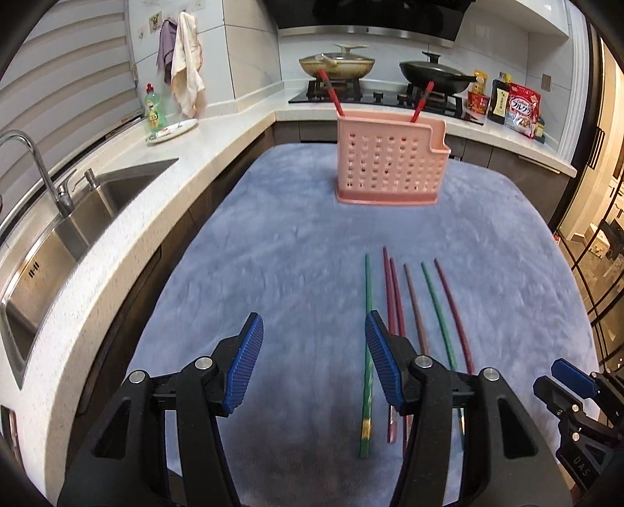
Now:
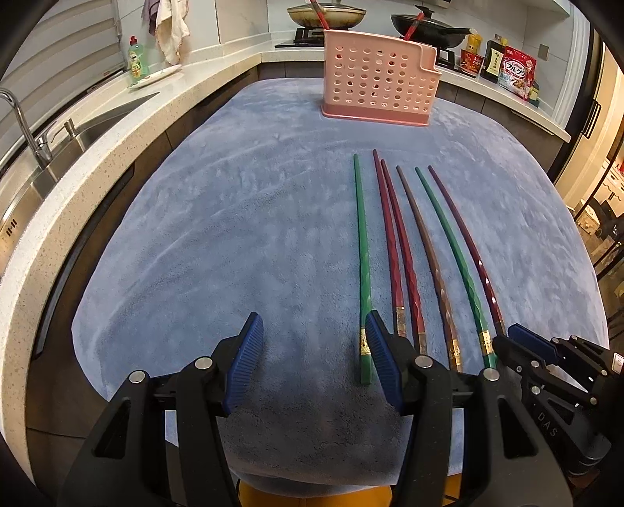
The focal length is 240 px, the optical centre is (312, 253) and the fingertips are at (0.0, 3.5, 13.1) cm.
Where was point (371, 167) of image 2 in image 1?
[381, 268]
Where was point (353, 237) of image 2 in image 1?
[361, 345]
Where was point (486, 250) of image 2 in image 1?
[477, 342]
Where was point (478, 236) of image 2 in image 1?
[471, 328]
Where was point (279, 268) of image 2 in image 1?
[301, 374]
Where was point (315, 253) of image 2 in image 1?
[329, 360]
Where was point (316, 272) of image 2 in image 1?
[330, 376]
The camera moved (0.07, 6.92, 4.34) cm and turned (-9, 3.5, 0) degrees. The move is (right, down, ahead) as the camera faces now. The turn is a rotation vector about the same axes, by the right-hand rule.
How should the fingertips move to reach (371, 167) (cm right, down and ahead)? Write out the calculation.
Match in image 1: (381, 268)
Lens distortion: too large to triangulate
Depth ≈ 25.7 cm
Right of the camera ≈ 6.8 cm
Down from the camera ≈ -9.8 cm
From the fingertips = (right, down, depth) - fingertips = (6.8, -9.8, 25.7) - (0.0, 3.5, 13.1) = (6.8, -13.3, 12.6) cm
If I closed now, would that point be between the fingertips? no
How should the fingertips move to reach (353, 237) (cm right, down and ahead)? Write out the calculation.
Match in image 1: (361, 345)
Lens distortion: too large to triangulate
Depth ≈ 19.9 cm
Right of the camera = (x - centre x) × depth / focal length = (353 - 312) × 19.9 / 240 = 3.4 cm
Down from the camera = (y - centre y) × depth / focal length = (237 - 253) × 19.9 / 240 = -1.3 cm
From the fingertips = (right, down, depth) - fingertips = (3.4, -1.3, 19.9) - (0.0, 3.5, 13.1) = (3.4, -4.8, 6.8) cm
If I closed now, would that point be between the fingertips? no
